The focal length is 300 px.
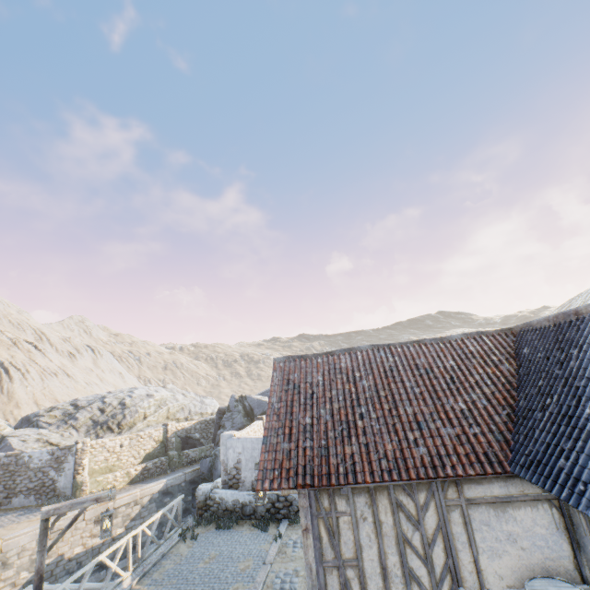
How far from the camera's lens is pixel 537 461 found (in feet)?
17.7

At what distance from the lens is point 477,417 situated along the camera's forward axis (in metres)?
7.05

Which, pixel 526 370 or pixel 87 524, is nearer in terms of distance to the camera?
pixel 526 370

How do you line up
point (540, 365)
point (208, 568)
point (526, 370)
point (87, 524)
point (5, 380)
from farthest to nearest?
1. point (5, 380)
2. point (87, 524)
3. point (208, 568)
4. point (526, 370)
5. point (540, 365)

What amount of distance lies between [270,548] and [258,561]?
0.67m

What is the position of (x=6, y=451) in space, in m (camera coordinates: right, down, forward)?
(-19.65, 10.66, 20.12)

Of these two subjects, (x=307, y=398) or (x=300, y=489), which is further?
(x=307, y=398)

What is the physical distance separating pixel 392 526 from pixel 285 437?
2.93m

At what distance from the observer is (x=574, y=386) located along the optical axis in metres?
5.59

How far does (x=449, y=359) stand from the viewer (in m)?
8.77

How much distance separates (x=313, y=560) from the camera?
6.22 m

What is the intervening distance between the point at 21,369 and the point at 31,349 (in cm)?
1068

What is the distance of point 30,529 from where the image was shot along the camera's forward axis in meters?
13.5

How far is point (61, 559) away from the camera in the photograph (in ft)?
46.2

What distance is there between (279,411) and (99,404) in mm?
28269

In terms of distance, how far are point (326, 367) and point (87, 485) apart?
17.7 metres

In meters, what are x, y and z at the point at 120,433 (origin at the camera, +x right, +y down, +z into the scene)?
(-14.60, 11.60, 24.66)

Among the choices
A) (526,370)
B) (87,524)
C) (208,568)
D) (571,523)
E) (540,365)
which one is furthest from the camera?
(87,524)

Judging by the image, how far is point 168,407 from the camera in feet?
99.7

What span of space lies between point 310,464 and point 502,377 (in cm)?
561

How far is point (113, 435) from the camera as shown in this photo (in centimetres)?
2439

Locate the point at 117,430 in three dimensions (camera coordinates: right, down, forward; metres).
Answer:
(-15.17, 11.62, 25.22)

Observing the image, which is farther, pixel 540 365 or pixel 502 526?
pixel 540 365
